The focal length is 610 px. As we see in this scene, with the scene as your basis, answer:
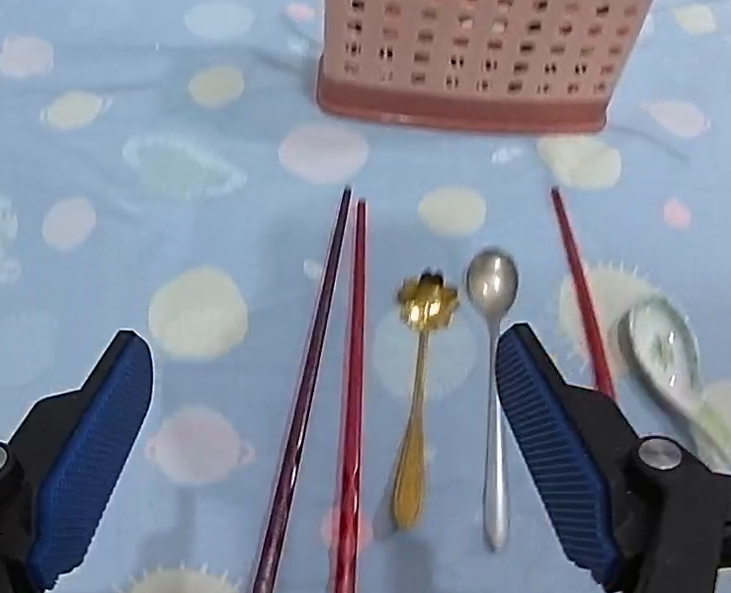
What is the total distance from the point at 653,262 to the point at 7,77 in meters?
0.419

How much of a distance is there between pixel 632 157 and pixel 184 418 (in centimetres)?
29.6

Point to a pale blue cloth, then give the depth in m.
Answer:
[142,164], 0.312 m

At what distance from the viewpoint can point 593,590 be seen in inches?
8.49

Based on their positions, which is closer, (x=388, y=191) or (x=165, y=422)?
(x=165, y=422)

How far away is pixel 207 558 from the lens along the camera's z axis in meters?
0.215

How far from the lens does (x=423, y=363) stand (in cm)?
27.1

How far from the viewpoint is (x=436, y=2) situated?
0.280 metres

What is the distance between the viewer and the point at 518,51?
0.305 metres

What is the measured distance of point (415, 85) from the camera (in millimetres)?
328

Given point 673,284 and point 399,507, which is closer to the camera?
point 399,507

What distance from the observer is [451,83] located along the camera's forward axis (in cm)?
32.8

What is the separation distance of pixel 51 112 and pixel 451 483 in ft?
1.002

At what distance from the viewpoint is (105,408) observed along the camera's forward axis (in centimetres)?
9.2

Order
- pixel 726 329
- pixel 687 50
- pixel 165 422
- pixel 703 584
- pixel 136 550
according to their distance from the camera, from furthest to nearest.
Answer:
pixel 687 50
pixel 726 329
pixel 165 422
pixel 136 550
pixel 703 584

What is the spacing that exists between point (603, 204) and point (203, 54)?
0.266 meters

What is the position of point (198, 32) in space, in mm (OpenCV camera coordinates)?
(-113, -177, 371)

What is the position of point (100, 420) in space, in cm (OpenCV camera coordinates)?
(-4.1, 2.1, 9.0)

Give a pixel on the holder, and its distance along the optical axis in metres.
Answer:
(477, 15), 0.285 metres

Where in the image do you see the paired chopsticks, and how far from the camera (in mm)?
[299,429], 248 mm
